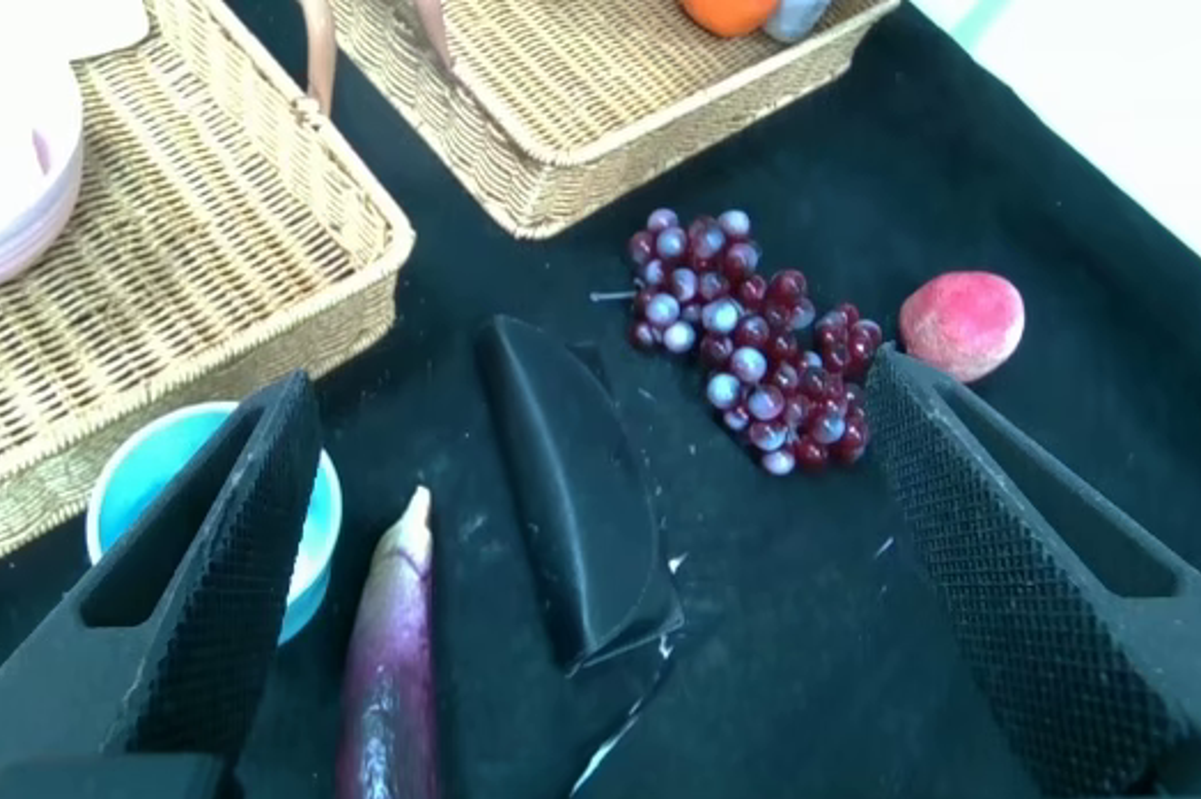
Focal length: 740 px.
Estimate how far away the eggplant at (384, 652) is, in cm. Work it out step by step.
True size ~ 3.3 cm
Edge pixels: (348, 653), (431, 651)
Size in pixels = sqrt((431 - 348)**2 + (653 - 651)**2) = 83 px
Depth = focal length * true size / size in pixels = 740 * 3.3 / 83 = 29.4 cm
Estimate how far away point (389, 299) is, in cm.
37.2
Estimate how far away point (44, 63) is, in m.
0.308
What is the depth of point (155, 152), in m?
0.400
